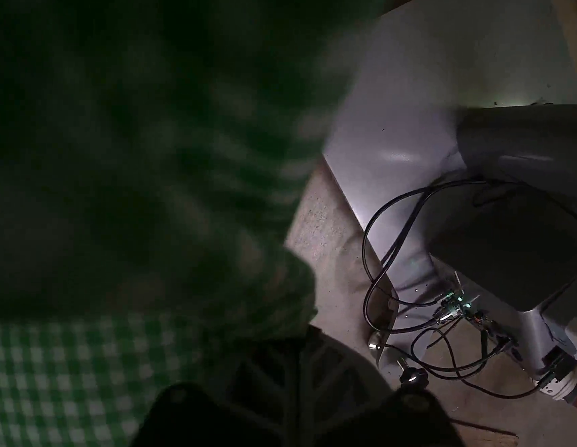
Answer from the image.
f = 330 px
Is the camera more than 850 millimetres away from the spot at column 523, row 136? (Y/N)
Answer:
N
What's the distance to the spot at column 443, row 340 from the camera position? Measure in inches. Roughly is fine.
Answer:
28 inches
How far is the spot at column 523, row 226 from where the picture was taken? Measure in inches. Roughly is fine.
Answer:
19 inches
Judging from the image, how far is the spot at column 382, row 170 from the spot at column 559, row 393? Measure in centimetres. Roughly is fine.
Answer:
95 centimetres
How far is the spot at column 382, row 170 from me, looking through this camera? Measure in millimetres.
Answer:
554 millimetres
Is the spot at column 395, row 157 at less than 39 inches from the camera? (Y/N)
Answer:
Y
